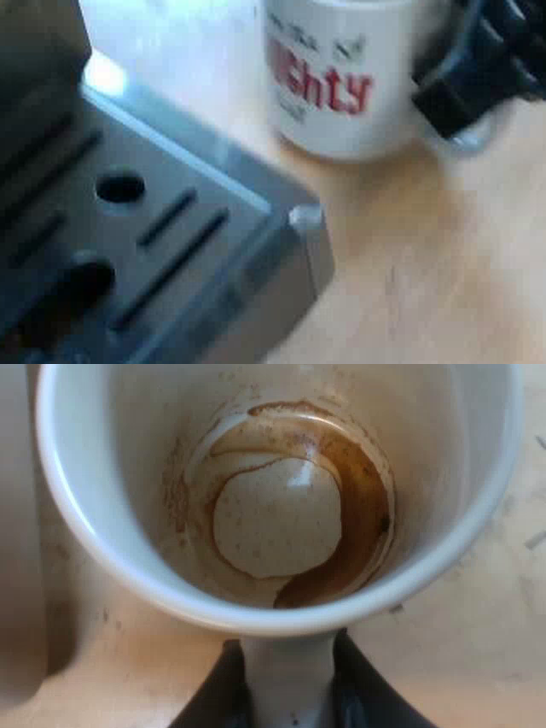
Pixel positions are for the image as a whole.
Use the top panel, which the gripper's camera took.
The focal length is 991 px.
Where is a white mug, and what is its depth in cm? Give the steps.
Position in the image: (348, 17)
Opposite edges: (261, 20), (439, 25)
Size in the image = √((439 − 261)² + (25 − 20)²) = 178 px
True size ≈ 7.4 cm
Depth = focal length × true size ÷ size in the image = 991 × 7.4 ÷ 178 = 41.2 cm
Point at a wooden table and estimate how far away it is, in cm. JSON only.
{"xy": [521, 312], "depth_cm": 43.7}
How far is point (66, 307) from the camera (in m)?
0.353
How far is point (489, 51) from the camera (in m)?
0.343
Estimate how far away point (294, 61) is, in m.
0.416
